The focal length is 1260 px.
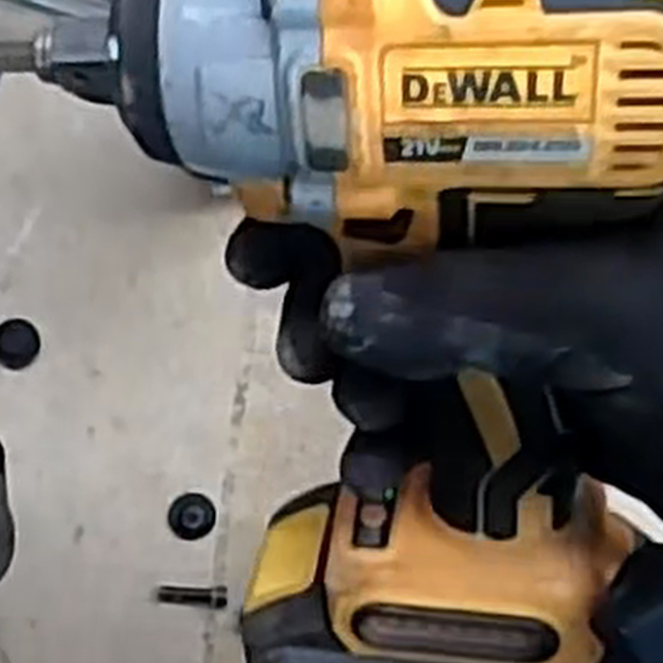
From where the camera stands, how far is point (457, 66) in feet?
0.782

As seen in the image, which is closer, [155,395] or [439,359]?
[439,359]

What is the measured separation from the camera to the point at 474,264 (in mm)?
266

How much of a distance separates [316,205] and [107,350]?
388 millimetres

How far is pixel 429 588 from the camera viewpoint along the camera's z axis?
13.10 inches

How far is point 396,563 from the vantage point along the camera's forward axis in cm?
33.6

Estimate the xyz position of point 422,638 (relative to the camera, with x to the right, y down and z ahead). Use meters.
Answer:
(0.024, 0.083, 0.339)

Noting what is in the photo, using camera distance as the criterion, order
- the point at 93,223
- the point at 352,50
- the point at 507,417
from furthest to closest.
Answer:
the point at 93,223
the point at 507,417
the point at 352,50

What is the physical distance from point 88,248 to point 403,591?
0.338m

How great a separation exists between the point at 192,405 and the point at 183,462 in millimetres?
30

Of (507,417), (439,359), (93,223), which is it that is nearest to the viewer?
(439,359)

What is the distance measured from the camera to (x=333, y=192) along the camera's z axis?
0.259 m

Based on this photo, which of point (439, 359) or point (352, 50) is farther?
point (439, 359)

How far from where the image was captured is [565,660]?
0.333 m

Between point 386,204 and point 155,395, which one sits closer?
point 386,204

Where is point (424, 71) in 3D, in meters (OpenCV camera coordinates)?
(0.017, -0.048, 0.239)

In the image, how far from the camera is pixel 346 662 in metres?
0.345

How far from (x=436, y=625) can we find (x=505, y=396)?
0.242 feet

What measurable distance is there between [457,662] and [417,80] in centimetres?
17.1

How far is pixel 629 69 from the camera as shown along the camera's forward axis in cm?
23.4

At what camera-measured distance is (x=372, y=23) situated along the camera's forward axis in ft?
0.777

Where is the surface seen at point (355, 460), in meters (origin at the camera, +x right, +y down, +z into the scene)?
(0.006, 0.033, 0.318)

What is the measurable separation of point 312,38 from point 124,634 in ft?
1.520
